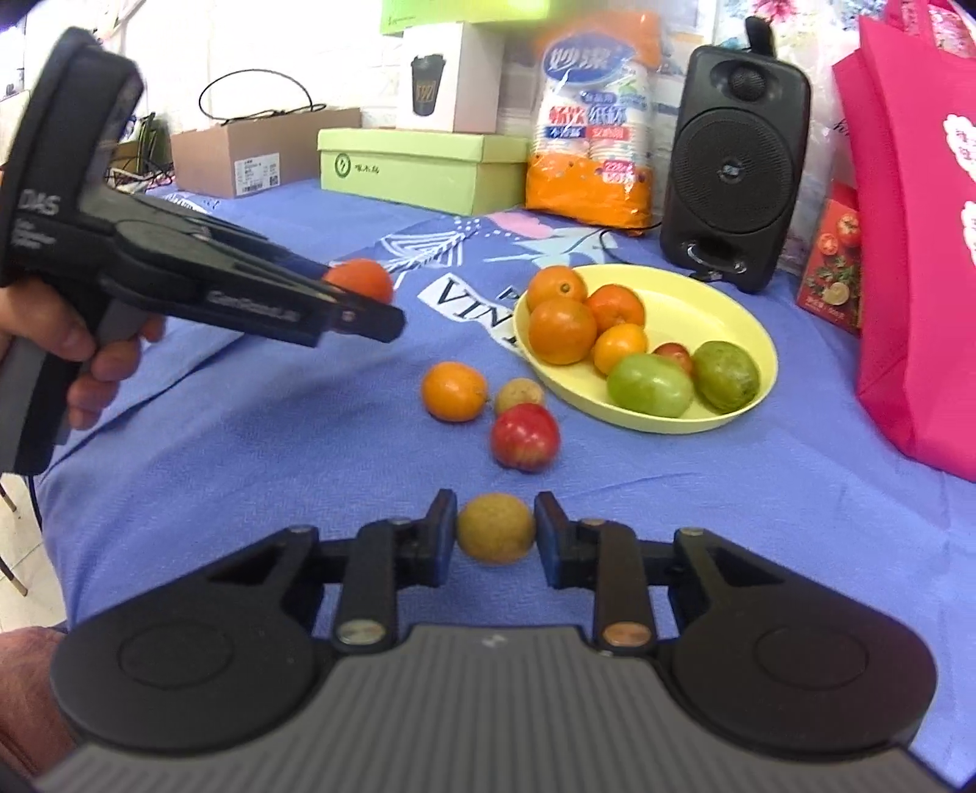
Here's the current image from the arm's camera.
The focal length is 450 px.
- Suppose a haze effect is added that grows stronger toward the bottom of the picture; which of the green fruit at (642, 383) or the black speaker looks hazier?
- the green fruit
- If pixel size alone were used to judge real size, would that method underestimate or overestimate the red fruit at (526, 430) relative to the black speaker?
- overestimate
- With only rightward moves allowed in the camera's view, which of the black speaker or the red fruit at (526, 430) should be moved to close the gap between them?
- the red fruit
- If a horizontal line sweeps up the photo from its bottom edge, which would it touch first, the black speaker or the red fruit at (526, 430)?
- the red fruit
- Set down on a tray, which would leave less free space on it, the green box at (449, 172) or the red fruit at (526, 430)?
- the green box
